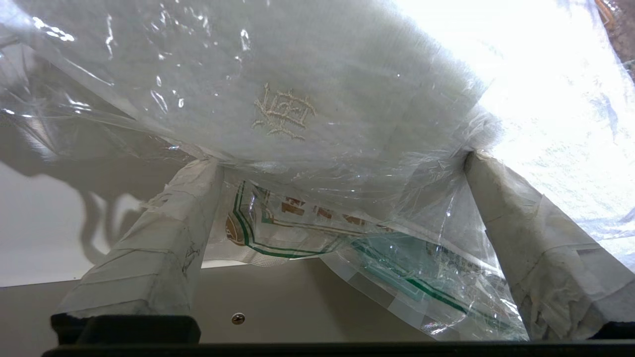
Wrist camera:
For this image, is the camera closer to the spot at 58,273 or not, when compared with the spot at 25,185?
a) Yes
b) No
b

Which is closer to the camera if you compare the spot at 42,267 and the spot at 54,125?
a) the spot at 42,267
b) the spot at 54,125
b

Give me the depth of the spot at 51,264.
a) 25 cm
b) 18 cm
b

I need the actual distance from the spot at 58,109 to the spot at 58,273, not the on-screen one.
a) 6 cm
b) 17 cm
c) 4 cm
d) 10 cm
d

